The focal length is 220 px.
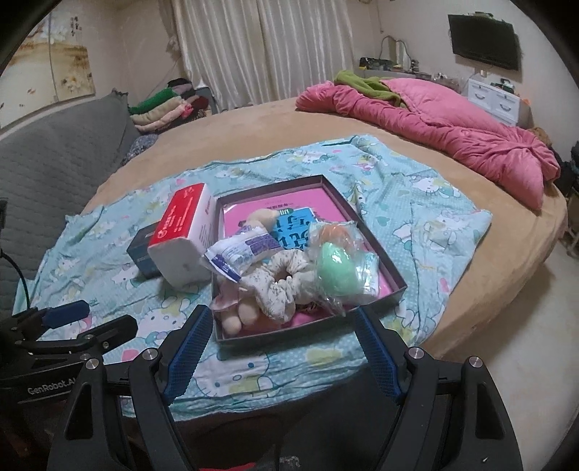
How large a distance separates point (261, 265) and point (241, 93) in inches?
112.89

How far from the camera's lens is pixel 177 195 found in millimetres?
379

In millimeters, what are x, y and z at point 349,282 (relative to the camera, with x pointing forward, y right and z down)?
(212, 62, 33)

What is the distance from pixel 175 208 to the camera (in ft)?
1.117

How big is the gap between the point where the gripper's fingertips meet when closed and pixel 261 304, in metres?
0.092

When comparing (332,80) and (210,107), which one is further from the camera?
(332,80)

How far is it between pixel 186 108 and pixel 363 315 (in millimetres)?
2110

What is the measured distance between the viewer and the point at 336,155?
1.871ft

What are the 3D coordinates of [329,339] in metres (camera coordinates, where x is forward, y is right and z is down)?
(0.232, 0.049, 0.102)

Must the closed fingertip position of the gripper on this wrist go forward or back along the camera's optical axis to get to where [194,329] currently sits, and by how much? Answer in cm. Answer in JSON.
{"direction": "back", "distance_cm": 3.6}

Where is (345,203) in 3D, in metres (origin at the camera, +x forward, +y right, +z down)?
(0.371, 0.102, -0.077)

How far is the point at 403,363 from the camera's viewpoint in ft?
0.226

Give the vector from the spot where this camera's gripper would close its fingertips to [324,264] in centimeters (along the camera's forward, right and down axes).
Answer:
(9.2, 3.7, -2.0)

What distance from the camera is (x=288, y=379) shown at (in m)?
0.210

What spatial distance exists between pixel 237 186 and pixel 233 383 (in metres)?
0.449

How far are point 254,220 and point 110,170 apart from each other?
4.196 ft

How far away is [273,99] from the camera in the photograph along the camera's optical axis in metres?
2.436

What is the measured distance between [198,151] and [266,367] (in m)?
0.867

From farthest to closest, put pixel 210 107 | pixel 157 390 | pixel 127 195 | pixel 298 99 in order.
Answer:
pixel 210 107, pixel 298 99, pixel 127 195, pixel 157 390

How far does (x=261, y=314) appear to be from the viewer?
22.7 cm

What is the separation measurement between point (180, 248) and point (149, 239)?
0.098 metres

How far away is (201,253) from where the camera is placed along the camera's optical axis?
11.61 inches

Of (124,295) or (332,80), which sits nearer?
(124,295)

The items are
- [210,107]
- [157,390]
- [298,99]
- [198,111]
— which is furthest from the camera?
[210,107]

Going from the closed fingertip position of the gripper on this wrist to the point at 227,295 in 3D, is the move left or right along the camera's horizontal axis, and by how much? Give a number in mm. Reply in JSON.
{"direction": "left", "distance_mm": 64}

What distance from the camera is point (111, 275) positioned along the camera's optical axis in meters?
0.368

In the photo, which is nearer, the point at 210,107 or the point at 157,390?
the point at 157,390
